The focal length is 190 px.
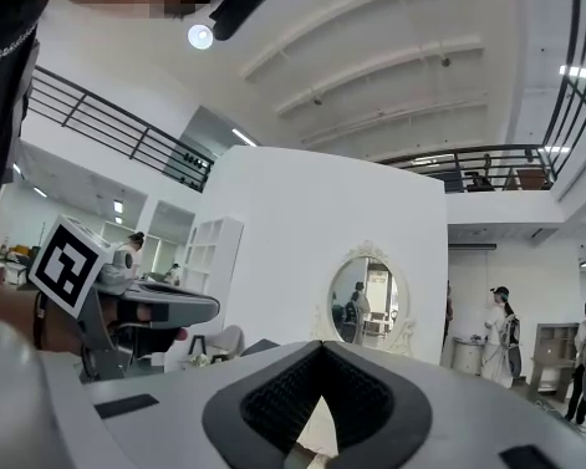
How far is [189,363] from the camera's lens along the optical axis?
1.379 meters

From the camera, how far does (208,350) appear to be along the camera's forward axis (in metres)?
1.663

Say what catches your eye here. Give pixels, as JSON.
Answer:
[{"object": "mirror", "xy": [362, 295]}]

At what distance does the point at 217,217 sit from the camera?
9.308ft

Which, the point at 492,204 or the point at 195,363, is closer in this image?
the point at 195,363

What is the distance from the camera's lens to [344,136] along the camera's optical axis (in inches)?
208.16

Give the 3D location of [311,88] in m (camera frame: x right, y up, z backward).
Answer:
(0.356, 3.874, -4.340)

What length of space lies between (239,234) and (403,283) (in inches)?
71.07

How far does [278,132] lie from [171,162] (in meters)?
3.085

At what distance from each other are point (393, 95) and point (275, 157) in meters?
4.041

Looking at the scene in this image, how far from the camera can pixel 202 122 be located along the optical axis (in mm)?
4269

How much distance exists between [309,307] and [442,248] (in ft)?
3.152

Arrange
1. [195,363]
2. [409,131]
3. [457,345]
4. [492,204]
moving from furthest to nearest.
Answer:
[409,131]
[457,345]
[492,204]
[195,363]

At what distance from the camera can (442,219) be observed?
893 millimetres

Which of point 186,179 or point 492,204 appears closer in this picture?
point 492,204

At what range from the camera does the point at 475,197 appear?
1.816 metres

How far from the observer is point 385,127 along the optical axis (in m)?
4.645

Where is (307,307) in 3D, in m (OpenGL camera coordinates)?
(0.097, -0.527, -1.286)
